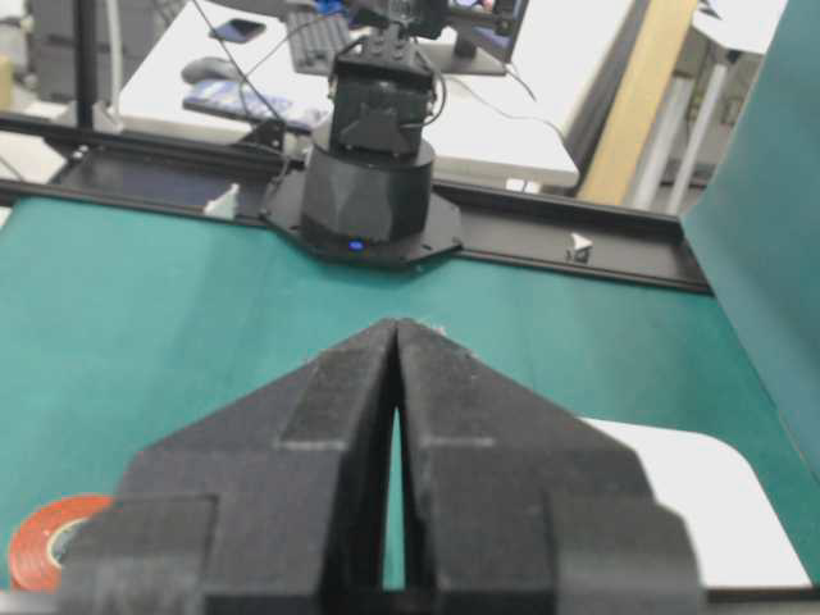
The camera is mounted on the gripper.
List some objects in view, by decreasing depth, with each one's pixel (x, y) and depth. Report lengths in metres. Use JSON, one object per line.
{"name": "black computer monitor", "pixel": [477, 50], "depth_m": 1.665}
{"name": "smartphone", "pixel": [238, 31], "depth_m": 1.454}
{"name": "black computer mouse", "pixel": [203, 68], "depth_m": 1.246}
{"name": "red tape roll", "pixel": [37, 547], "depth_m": 0.430}

